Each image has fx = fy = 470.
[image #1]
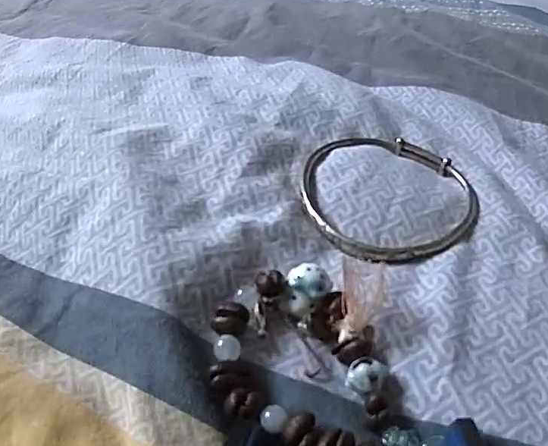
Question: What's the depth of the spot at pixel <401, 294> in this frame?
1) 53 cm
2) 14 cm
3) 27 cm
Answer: 2

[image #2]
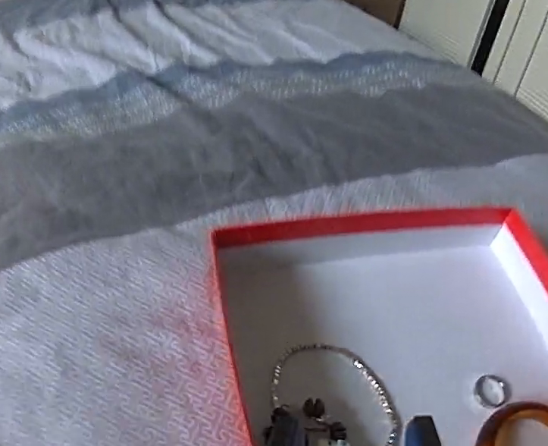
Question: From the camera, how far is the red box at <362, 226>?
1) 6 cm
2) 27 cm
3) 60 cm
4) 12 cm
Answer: 2

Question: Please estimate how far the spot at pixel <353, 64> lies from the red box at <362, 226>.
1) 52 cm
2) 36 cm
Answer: 2

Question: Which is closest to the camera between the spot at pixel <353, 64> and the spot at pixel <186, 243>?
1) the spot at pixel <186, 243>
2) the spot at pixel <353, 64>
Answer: 1

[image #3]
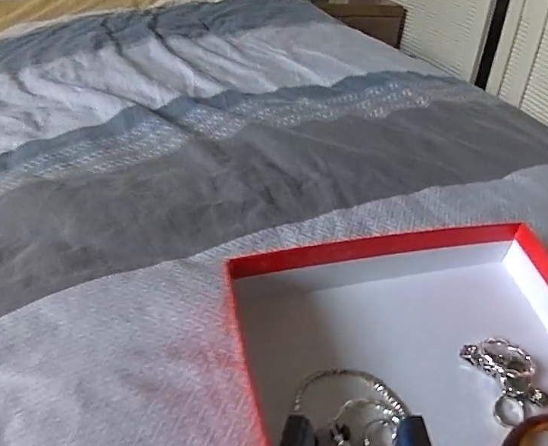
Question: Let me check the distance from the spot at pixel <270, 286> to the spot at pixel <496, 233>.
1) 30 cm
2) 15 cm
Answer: 2

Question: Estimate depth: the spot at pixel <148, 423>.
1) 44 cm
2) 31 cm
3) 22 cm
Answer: 3

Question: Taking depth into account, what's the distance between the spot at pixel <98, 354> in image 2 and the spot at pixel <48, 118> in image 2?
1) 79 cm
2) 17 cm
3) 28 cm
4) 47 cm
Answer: 3

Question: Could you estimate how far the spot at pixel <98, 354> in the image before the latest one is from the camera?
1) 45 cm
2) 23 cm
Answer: 2

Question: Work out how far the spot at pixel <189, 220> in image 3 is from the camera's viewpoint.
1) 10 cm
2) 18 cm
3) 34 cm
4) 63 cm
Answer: 3

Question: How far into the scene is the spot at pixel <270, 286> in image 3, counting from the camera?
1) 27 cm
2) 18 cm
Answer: 1

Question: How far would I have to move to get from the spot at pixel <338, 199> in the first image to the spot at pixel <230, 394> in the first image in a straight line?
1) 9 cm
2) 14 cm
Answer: 1

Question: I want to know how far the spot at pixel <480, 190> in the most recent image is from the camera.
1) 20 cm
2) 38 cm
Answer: 2

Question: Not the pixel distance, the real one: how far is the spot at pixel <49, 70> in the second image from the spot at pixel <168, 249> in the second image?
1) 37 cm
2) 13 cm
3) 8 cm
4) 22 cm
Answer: 1

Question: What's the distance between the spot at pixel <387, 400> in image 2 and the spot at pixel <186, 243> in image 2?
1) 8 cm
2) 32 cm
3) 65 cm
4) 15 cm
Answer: 4

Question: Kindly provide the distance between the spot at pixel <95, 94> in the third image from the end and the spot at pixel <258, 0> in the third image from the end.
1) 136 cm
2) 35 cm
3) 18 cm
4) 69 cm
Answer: 3

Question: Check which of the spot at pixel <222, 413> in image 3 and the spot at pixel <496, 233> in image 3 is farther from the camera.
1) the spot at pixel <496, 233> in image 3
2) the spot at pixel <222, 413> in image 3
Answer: 1

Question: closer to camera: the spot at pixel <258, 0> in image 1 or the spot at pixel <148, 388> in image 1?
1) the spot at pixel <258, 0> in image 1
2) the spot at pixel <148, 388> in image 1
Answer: 2

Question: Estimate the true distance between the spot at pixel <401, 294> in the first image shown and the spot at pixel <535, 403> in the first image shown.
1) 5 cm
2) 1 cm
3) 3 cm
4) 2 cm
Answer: 1

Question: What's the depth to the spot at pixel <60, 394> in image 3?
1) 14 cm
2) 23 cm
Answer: 2

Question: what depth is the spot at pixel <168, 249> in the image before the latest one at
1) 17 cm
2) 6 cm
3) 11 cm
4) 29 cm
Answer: 4

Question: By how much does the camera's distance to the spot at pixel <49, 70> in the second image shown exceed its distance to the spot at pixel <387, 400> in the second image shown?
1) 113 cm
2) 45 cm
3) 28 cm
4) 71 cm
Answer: 3

